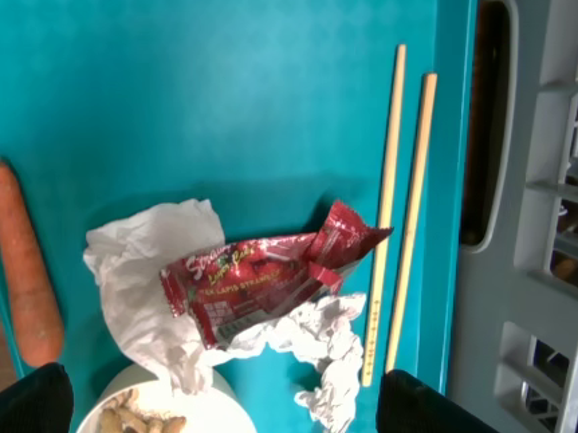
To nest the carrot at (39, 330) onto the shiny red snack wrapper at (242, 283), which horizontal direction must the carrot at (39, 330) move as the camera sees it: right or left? right
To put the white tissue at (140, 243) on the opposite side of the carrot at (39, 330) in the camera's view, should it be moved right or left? left
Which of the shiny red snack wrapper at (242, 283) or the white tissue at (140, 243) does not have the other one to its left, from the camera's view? the white tissue
